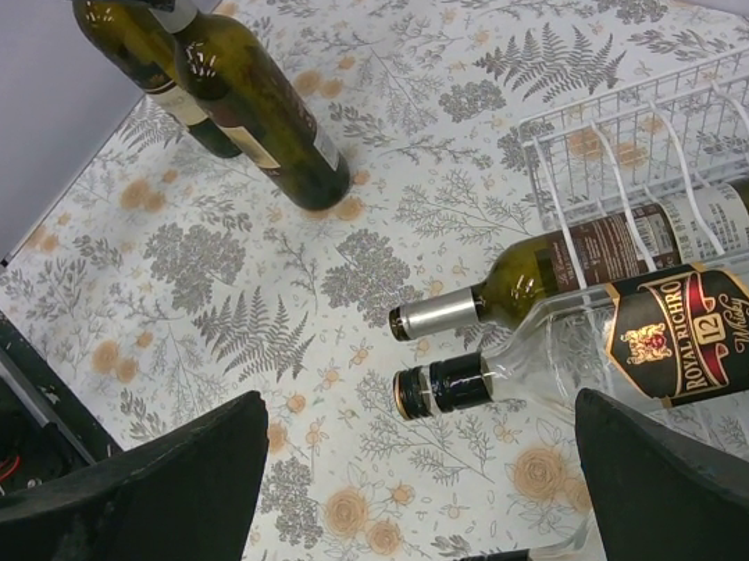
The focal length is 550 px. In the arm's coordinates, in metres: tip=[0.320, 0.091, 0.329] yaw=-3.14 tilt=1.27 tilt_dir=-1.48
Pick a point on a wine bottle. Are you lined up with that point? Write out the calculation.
Wine bottle: at (689, 332)
Going straight down, the gripper lands at: (539, 503)
Offset right in the picture ≈ 0.093 m
Offset up in the picture ≈ 0.055 m
Picture right, in the arm's axes = (cos(yaw), sin(yaw)) = (cos(-3.14), sin(-3.14)) = (-1.000, -0.002)
Picture up, in the arm's axes = (-sin(yaw), cos(yaw)) = (0.002, -1.000)
Move = offset right · picture right + offset up · picture up = 0.093 · (-1.000, -0.002) + 0.055 · (0.002, -1.000) = (-0.093, -0.055) m
Goal = tip + move = (0.320, 0.091) + (-0.093, -0.055) = (0.227, 0.036) m
Length of the move = √((-0.093)² + (-0.055)²) = 0.108 m
Lined up (within 0.02 m)? 0.108 ≥ 0.02, so no
